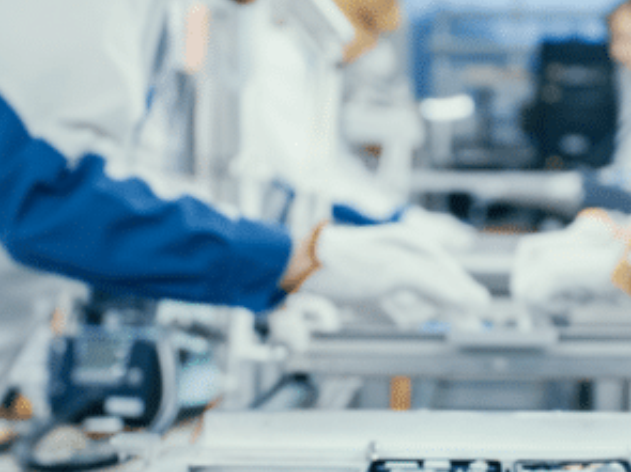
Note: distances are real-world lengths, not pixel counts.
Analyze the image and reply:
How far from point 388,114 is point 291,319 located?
7.56 feet

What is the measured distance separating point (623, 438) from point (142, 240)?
2.10 ft

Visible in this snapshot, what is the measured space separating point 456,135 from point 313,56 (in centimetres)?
357

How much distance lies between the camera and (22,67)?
941mm

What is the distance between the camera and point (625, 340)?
157cm

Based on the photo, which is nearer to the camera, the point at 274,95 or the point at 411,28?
the point at 274,95

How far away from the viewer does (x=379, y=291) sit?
1157 millimetres

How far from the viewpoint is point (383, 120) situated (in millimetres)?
3762

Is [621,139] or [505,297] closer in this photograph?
[505,297]

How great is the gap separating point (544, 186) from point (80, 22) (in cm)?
317

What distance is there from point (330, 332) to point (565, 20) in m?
6.05

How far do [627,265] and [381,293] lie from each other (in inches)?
17.6

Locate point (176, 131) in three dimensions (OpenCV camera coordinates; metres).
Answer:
(-0.46, -0.36, 2.70)

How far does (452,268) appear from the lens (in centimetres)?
121

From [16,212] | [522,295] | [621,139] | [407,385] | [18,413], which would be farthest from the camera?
[621,139]

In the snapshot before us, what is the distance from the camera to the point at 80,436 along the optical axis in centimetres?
209

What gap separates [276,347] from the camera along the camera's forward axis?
177cm

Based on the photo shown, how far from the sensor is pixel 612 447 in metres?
0.84

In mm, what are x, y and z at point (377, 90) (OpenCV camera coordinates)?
(378, -864, 4455)

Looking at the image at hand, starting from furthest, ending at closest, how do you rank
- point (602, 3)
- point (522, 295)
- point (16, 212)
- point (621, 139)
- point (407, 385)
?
1. point (602, 3)
2. point (621, 139)
3. point (407, 385)
4. point (522, 295)
5. point (16, 212)

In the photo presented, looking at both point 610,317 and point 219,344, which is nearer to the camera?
point 610,317

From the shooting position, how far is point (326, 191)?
226 cm

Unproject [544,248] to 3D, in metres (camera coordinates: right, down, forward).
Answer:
(0.46, 0.02, 1.43)
